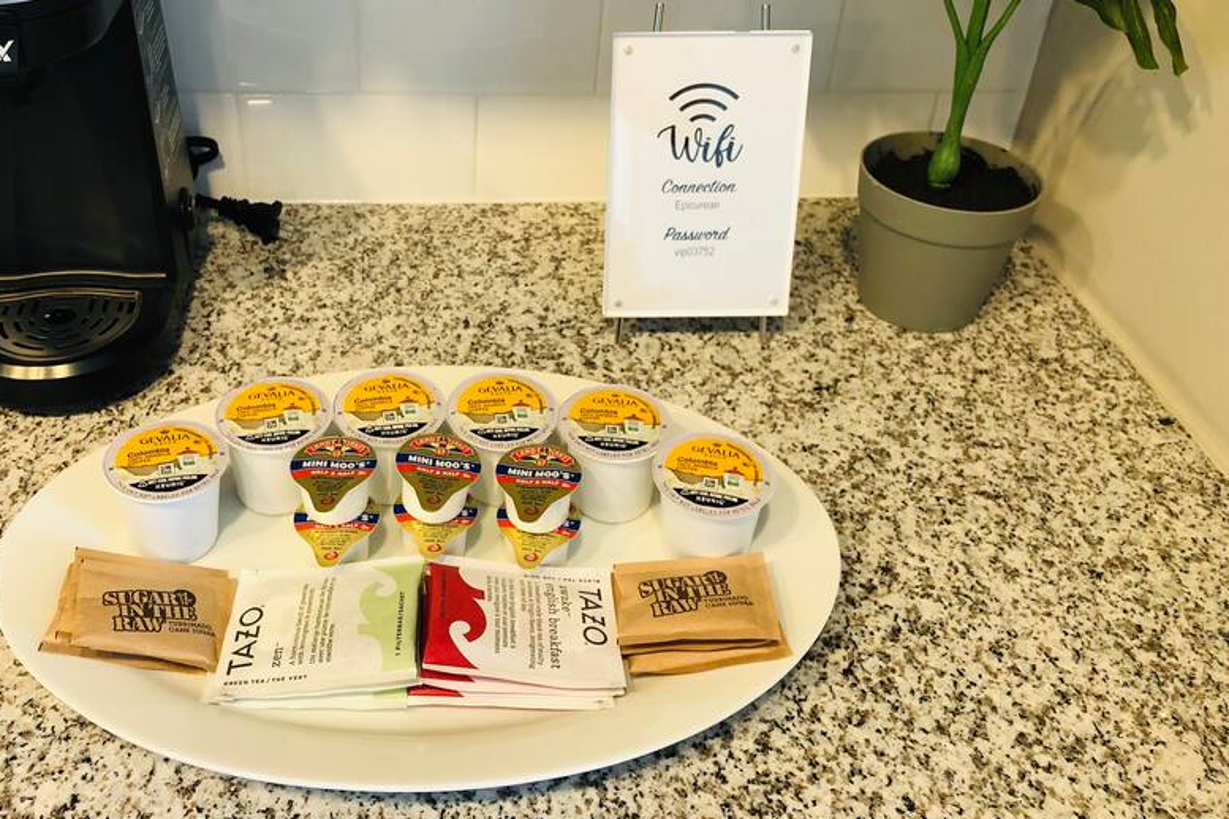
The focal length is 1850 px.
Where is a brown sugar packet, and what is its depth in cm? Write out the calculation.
Pixel: (141, 612)
Endpoints: (57, 607), (228, 617)
Apparent size = √((228 − 57)² + (617 − 607)²) = 171 px
True size ≈ 7.0 cm
Distance = focal length × true size ÷ apparent size = 1850 × 7.0 ÷ 171 = 75.7 cm
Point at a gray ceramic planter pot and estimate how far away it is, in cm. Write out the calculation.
Pixel: (932, 242)
Endpoints: (907, 328), (964, 139)
Apparent size = √((964 − 907)² + (328 − 139)²) = 197 px
True size ≈ 9.9 cm
Distance = focal length × true size ÷ apparent size = 1850 × 9.9 ÷ 197 = 93.0 cm
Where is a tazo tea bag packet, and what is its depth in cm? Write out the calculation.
Pixel: (320, 633)
Endpoints: (219, 660), (418, 606)
Apparent size = √((418 − 219)² + (660 − 606)²) = 206 px
True size ≈ 8.4 cm
Distance = focal length × true size ÷ apparent size = 1850 × 8.4 ÷ 206 = 75.4 cm
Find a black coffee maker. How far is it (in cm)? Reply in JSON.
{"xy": [49, 119], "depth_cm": 88.1}
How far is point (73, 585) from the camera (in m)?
0.762
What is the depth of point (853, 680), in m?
0.765
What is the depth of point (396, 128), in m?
1.032
